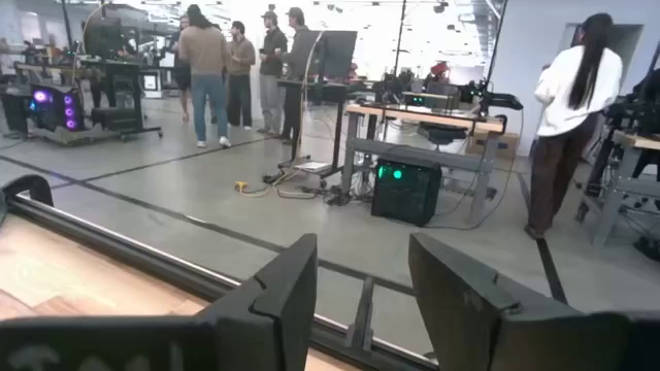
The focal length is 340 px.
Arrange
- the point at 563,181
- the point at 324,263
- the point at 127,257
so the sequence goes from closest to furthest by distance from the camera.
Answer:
the point at 127,257 → the point at 324,263 → the point at 563,181

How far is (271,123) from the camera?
16.264 feet

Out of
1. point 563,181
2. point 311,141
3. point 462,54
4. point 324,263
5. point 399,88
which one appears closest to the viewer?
point 324,263

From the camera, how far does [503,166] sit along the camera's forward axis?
4.53 m

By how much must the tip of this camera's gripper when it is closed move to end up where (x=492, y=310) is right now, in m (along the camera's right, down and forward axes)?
(0.019, 0.004, -0.049)

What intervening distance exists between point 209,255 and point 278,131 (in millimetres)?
3369

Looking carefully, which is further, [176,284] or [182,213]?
[182,213]

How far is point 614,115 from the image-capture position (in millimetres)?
2582

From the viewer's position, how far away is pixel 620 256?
7.545ft

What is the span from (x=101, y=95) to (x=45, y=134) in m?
0.82

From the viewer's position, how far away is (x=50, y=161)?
127.57 inches

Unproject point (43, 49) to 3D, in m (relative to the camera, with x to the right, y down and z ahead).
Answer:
(-3.471, -1.658, 4.027)

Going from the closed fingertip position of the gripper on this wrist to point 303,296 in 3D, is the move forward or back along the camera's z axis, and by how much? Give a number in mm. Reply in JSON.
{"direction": "back", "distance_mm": 29}

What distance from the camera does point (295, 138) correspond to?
11.424ft

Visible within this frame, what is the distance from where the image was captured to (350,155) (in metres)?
2.83

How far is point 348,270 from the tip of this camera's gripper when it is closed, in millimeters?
1863

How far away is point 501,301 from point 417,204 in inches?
99.34

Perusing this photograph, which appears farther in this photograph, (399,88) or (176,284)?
(399,88)

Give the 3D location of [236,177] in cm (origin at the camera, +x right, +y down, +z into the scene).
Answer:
(-91.0, -8.8, 325.3)

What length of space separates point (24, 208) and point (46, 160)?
11.898 feet

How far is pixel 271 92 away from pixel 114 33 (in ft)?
6.48

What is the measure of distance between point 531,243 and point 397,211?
3.188 ft

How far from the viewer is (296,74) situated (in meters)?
3.07

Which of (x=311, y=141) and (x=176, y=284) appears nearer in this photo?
(x=176, y=284)

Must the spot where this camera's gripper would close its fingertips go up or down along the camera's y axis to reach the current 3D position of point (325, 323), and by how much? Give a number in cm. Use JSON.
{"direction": "down", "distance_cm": 11.3}

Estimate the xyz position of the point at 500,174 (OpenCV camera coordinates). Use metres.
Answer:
(2.083, -0.150, 4.097)

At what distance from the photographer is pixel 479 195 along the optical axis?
2.56 meters
